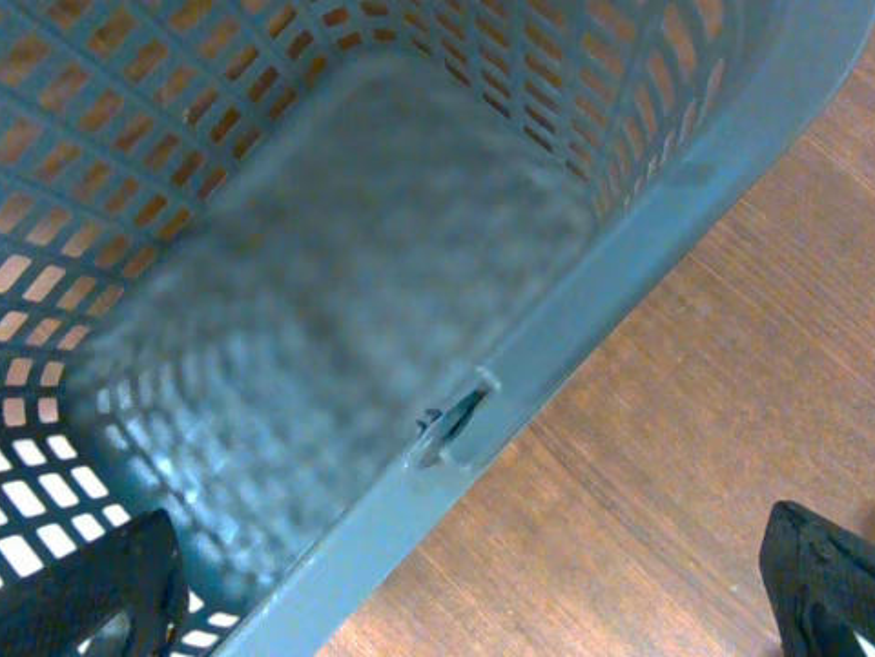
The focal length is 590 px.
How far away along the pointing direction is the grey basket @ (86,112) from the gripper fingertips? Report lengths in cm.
Counting only the direction the gripper points, the grey basket @ (86,112) is ahead of the jaw tips by 25.5 cm.
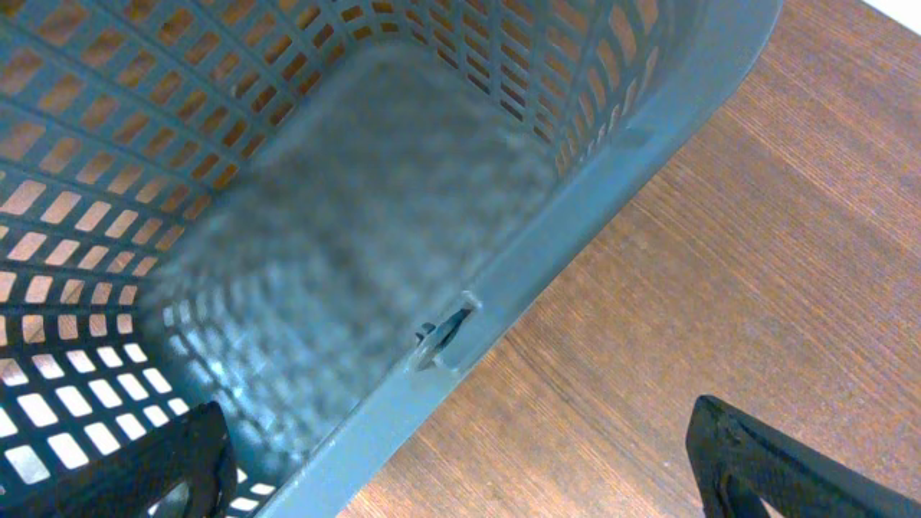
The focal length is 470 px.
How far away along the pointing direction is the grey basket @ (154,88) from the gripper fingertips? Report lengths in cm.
Counting only the direction the gripper points, the grey basket @ (154,88) is ahead of the jaw tips by 23.6 cm.
